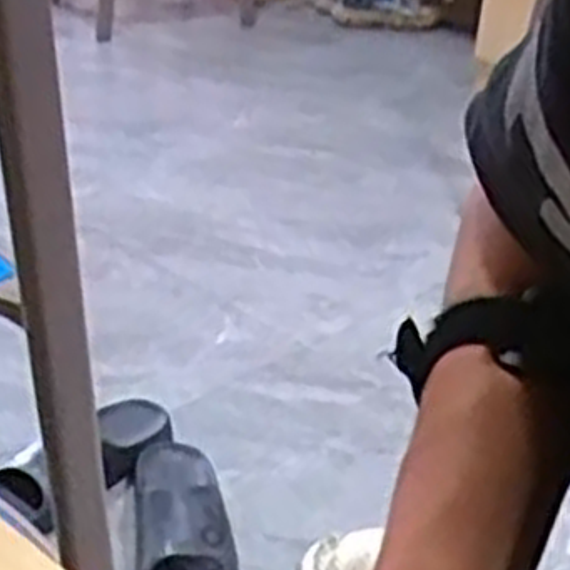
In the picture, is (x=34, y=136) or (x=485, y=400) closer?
(x=485, y=400)

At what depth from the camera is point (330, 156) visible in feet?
7.098

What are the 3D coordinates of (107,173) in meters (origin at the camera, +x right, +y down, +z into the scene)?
(-0.281, -0.177, 1.966)

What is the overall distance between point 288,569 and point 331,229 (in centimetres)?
75.8

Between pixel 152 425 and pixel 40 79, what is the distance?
2.672ft

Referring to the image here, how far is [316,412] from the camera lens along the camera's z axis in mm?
1540

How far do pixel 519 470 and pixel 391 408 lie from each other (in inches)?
46.10

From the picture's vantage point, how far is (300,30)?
2654 millimetres

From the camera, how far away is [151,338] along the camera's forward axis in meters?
1.635

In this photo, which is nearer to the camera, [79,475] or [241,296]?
[79,475]

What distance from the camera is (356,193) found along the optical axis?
6.749ft

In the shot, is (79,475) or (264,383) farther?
(264,383)

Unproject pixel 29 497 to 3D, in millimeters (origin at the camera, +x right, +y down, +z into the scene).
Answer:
(-272, 226, 1294)

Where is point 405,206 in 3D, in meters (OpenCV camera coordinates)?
(0.196, -0.127, 2.011)

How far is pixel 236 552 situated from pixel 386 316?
0.545 m

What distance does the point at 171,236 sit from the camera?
6.179 ft

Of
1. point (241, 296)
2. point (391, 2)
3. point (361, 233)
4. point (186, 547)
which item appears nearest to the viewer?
point (186, 547)

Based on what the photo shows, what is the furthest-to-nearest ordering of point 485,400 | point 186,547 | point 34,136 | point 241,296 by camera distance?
point 241,296
point 186,547
point 34,136
point 485,400

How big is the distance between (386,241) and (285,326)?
0.968 ft

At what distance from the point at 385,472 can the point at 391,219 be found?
24.36 inches

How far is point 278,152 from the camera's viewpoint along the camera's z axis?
2.159 metres

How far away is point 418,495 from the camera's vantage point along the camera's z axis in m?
0.358

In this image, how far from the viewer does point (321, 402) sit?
61.33 inches
